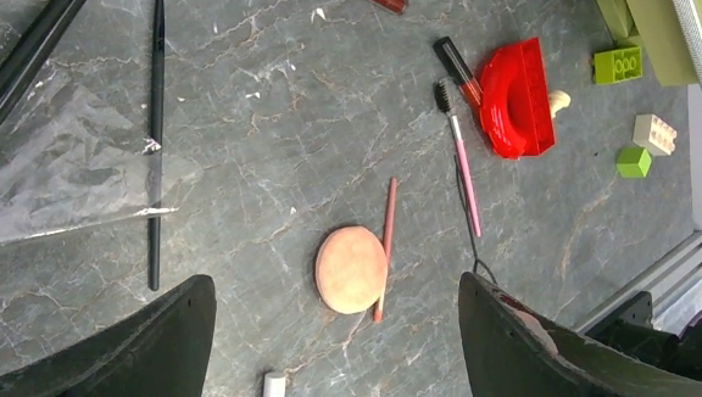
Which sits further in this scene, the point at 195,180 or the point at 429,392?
the point at 429,392

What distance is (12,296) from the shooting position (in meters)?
0.24

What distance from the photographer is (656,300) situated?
685mm

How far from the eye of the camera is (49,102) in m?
0.24

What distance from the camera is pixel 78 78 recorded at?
0.840 feet

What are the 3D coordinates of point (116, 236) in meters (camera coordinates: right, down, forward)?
(-0.122, 0.020, 0.270)

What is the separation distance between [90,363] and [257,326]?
0.25 meters

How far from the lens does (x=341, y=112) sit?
1.169ft

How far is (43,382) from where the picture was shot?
73mm

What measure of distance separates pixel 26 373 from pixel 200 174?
220 mm

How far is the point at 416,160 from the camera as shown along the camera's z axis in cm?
40.1

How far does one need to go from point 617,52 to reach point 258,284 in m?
0.45

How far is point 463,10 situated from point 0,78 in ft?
1.08

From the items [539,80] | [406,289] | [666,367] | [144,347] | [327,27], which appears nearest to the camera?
[144,347]

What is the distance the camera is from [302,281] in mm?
342

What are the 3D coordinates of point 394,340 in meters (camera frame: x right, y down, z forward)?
(0.033, 0.108, 0.396)

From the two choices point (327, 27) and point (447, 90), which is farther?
point (447, 90)
